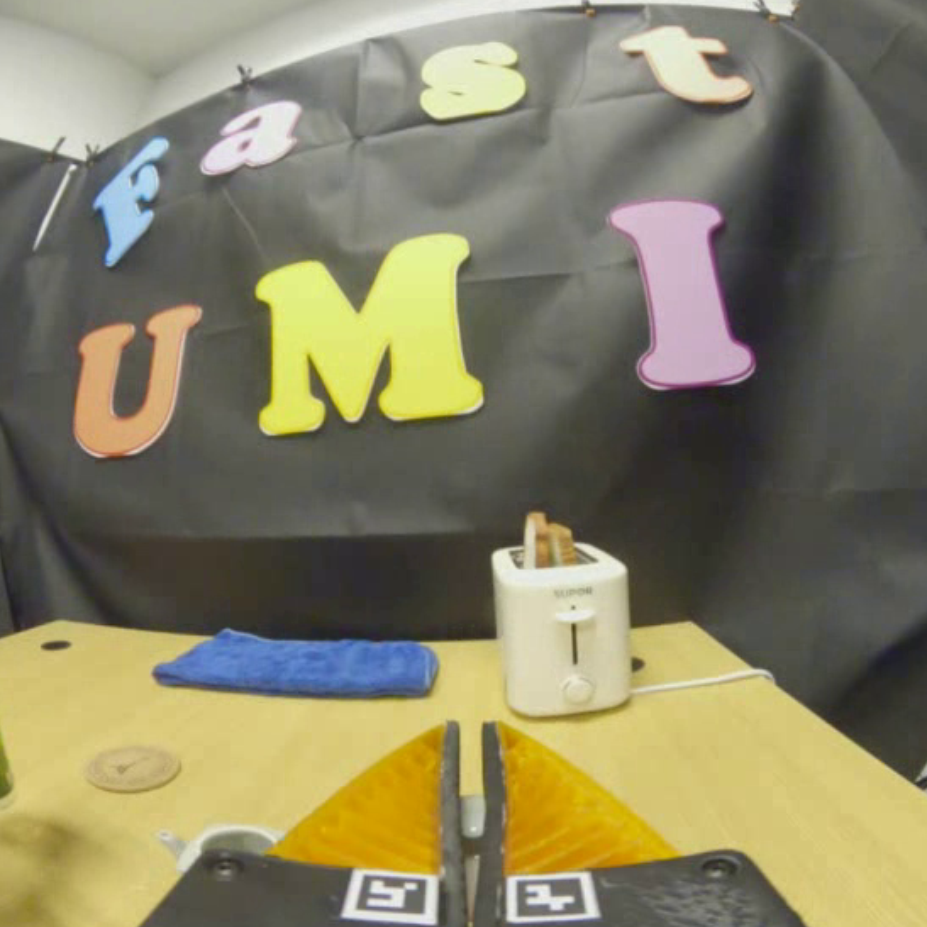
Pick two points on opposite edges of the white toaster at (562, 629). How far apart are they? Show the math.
Real size ≈ 12.9 cm
Edges: (496, 634), (630, 624)
Size in pixels = √((630 − 496)² + (634 − 624)²) = 134 px
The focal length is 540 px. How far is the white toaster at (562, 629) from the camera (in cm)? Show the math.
Depth = focal length × real size ÷ size in pixels = 540 × 12.9 ÷ 134 = 52.0 cm
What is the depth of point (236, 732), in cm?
44.9
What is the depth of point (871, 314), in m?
0.57
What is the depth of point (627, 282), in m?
0.66
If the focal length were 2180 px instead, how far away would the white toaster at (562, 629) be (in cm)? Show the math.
Depth = focal length × real size ÷ size in pixels = 2180 × 12.9 ÷ 134 = 209.9 cm
